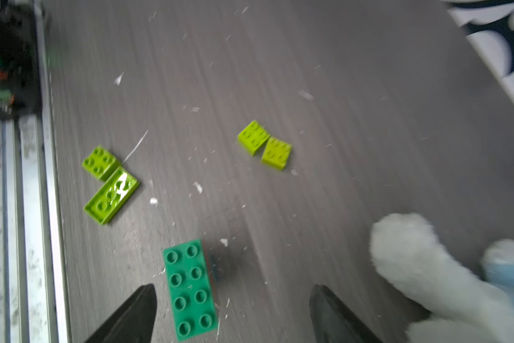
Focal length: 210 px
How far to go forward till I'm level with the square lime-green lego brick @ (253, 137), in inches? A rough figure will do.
About 8 in, forward only.
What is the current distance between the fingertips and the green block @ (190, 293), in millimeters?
Looks like 83 mm.
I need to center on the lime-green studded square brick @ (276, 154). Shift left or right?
Right, no doubt.
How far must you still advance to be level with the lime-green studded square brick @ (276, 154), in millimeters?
It's 198 mm.
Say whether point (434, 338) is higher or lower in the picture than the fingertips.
Point (434, 338) is lower in the picture.
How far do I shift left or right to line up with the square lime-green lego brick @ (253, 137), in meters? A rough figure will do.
Estimate: 0.02 m to the right.
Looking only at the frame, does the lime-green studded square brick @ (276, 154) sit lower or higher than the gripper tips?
In the frame, the lime-green studded square brick @ (276, 154) appears higher than the gripper tips.
